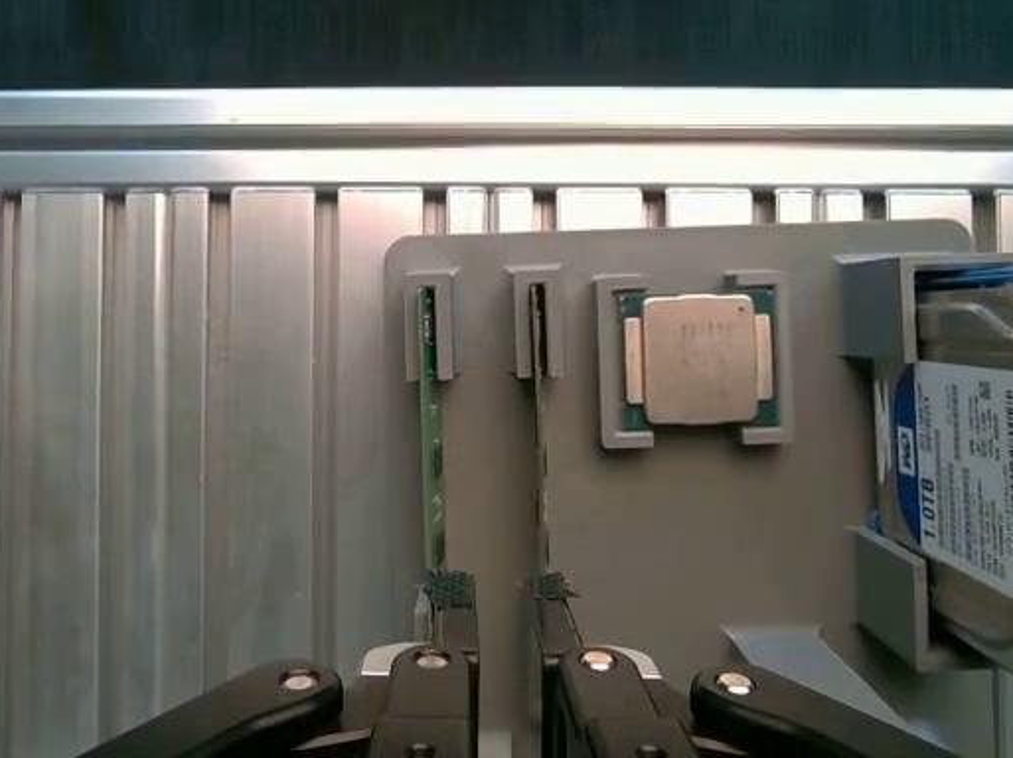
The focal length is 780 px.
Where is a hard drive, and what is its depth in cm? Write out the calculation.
Location: (988, 421)
Endpoints: (985, 269), (985, 654)
Size in the image = 654 − 269 = 385 px
Physical size ≈ 10.6 cm
Depth = focal length × physical size ÷ size in the image = 780 × 10.6 ÷ 385 = 21.5 cm
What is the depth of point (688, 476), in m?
0.272
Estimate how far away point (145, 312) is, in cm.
28.7
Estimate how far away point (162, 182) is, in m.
0.288
